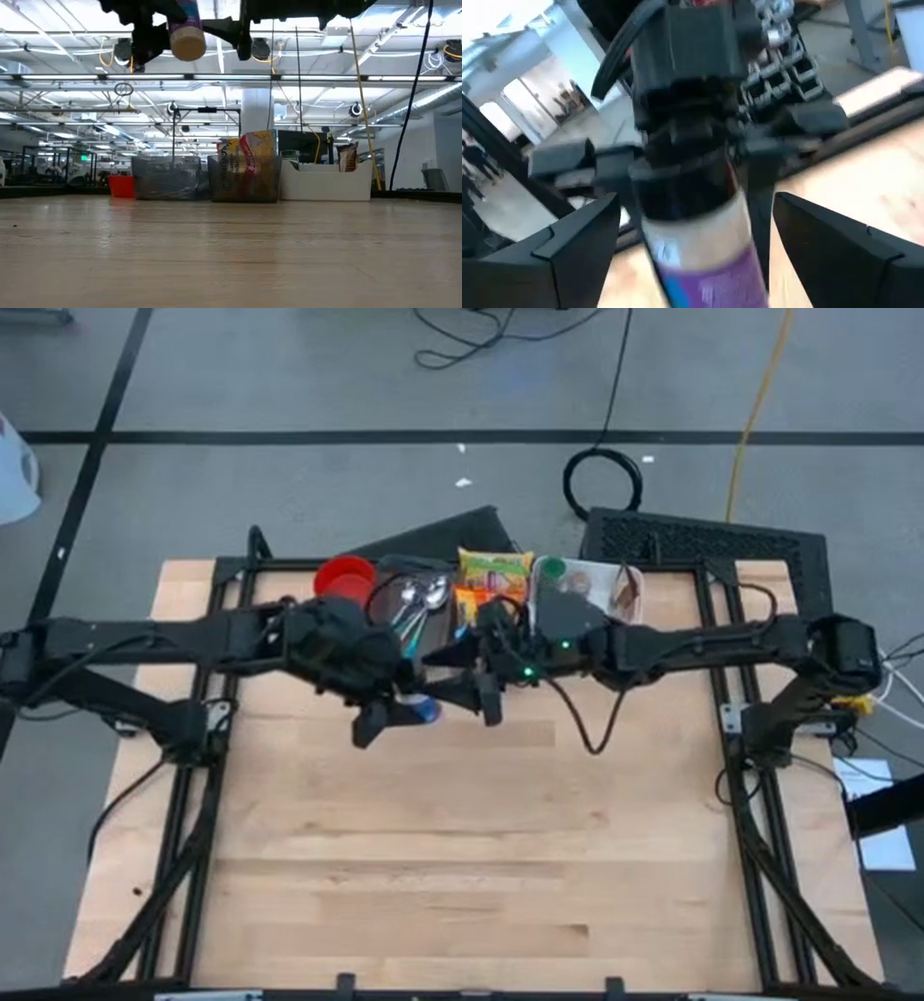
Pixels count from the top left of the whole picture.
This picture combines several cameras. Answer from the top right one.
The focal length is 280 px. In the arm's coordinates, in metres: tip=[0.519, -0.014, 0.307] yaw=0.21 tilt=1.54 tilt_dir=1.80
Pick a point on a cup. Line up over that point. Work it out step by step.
Cup: at (706, 248)
Going straight down, the gripper lands at: (696, 203)
Offset right in the image ≈ -0.006 m, after correcting for the viewing angle (in raw pixels, the point is right of the landing spot)
Offset up in the image ≈ -0.007 m
Image right, in the arm's axes = (cos(yaw), sin(yaw)) = (cos(0.21), sin(0.21)) = (0.978, 0.208)
Image up, in the arm's axes = (-sin(yaw), cos(yaw)) = (-0.208, 0.978)
Move = offset right × image right + offset up × image up = -0.006 × (0.978, 0.208) + (-0.007) × (-0.208, 0.978) = (-0.004, -0.008) m
New position = tip + move = (0.519, -0.014) + (-0.004, -0.008) = (0.515, -0.022) m
Distance to move = √((-0.004)² + (-0.008)²) = 0.009 m
Lined up to begin with (within 0.02 m)? 0.009 < 0.02, so yes
